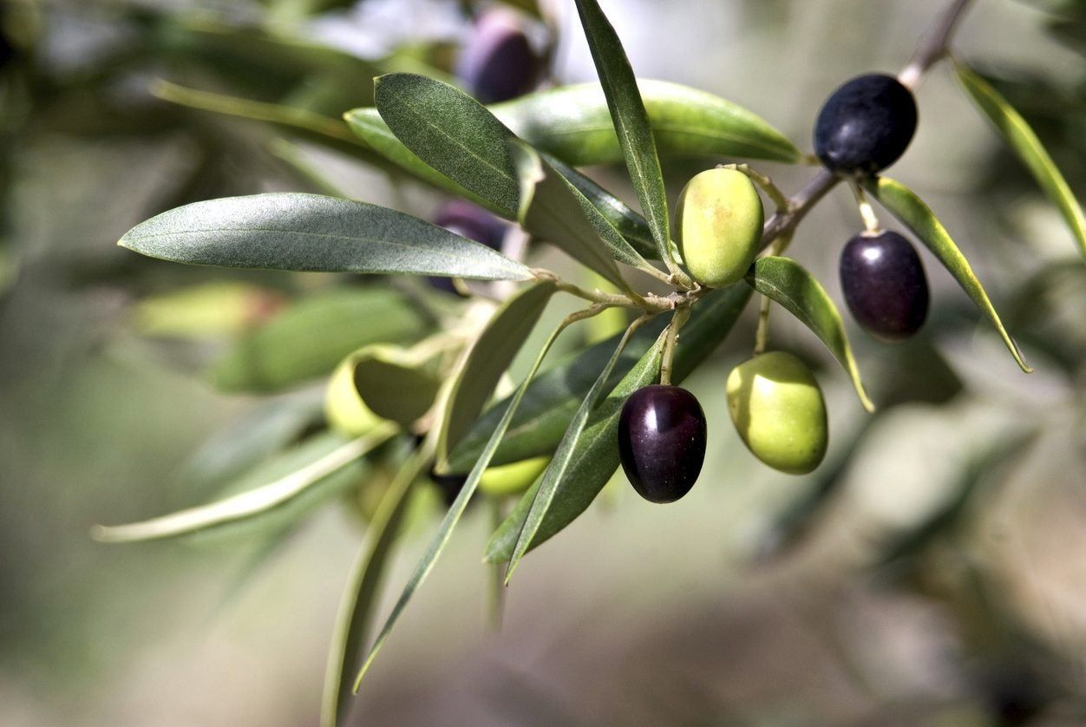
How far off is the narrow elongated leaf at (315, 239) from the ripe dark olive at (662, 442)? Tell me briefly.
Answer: 61mm or so.
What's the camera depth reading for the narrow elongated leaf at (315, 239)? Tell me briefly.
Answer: Somewhere near 207mm.
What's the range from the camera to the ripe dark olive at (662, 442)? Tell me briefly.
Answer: Looks like 196mm.
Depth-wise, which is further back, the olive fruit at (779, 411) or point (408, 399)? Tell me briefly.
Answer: Looks like point (408, 399).
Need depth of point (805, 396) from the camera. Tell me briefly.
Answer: Somewhere near 219mm.
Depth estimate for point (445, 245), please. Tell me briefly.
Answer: About 214mm.
